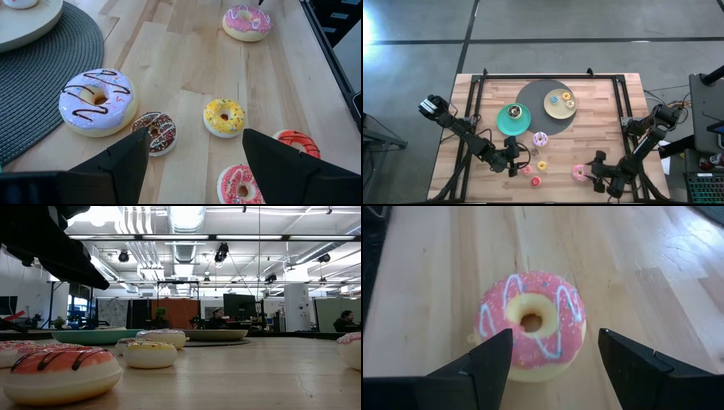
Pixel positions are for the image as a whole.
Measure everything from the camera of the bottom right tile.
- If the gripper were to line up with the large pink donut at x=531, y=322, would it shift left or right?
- In this image, the large pink donut at x=531, y=322 sits on the gripper's left.
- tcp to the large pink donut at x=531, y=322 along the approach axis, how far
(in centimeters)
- Ignoring sideways offset, the large pink donut at x=531, y=322 is ahead of the fingertips along the tool axis by 3.5 cm.
